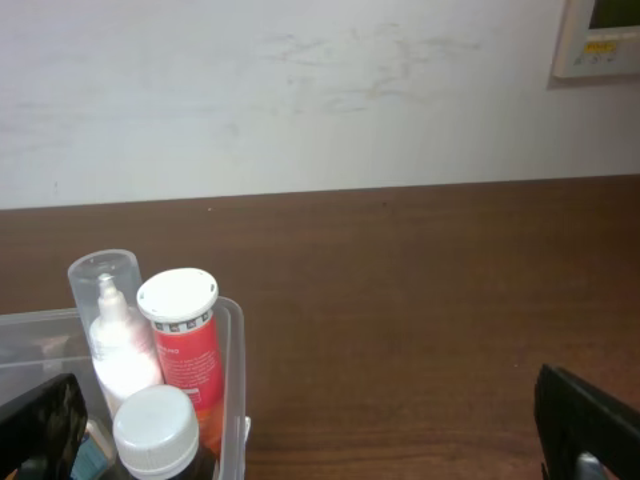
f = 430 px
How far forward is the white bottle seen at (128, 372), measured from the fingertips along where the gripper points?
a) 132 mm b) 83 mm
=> b) 83 mm
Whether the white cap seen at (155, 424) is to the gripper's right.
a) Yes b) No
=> b) No
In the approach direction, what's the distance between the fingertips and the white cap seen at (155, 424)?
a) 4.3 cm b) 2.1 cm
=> a) 4.3 cm
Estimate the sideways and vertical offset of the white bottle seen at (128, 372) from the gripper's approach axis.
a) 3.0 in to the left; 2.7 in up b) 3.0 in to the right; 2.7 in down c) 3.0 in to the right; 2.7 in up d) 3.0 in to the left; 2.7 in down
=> d) 3.0 in to the left; 2.7 in down
